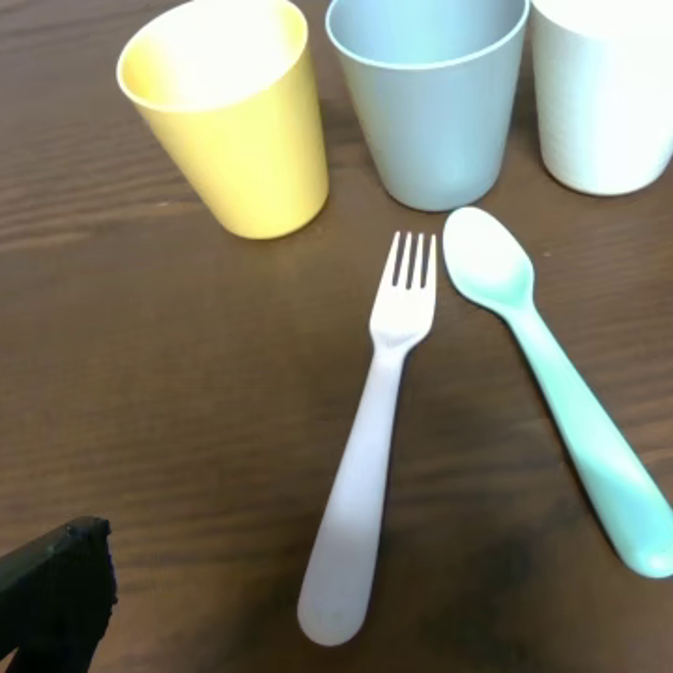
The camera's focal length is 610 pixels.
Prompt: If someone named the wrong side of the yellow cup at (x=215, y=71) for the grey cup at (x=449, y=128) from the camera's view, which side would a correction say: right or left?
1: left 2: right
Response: 2

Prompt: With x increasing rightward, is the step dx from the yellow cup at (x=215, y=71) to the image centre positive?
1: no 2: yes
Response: 2

